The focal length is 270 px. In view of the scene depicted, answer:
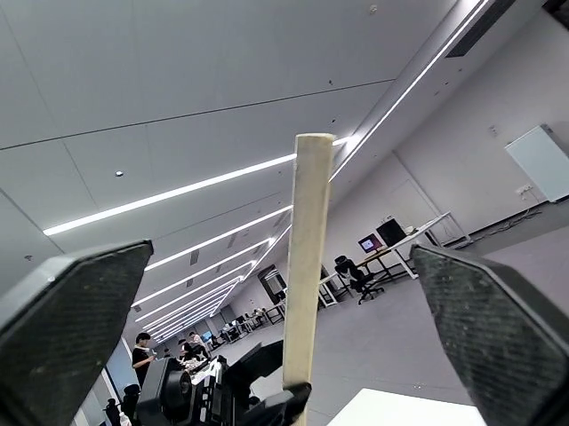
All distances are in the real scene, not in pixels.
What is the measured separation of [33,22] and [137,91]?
59.8cm

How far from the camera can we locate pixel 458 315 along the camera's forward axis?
0.07m

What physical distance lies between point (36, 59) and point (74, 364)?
1.97m

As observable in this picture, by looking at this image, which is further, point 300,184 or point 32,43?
point 32,43

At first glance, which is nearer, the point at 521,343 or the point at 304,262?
the point at 521,343

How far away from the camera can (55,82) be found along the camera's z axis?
1476mm

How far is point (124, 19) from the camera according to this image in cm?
140.1

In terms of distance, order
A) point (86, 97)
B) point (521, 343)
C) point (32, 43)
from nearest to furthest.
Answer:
point (521, 343) < point (32, 43) < point (86, 97)

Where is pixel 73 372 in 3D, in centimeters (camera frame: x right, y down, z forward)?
(-4.7, 3.2, 6.1)

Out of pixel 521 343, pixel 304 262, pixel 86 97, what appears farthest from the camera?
pixel 86 97

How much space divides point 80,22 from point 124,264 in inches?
73.80

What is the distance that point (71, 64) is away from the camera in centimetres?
144.3

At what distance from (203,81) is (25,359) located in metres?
2.25

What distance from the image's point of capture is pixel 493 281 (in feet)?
0.20

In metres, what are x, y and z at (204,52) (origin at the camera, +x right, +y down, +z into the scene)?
(-0.520, -1.164, 1.778)

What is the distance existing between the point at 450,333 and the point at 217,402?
0.23m

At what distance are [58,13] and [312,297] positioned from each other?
1.85m

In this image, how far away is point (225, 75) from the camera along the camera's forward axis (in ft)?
6.58

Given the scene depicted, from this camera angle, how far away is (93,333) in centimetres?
6.7

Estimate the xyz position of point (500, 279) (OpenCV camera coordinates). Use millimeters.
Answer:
(48, 11, 60)

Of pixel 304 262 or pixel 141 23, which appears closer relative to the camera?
pixel 304 262

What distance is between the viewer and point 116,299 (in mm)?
76

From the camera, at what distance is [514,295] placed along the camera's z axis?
56mm
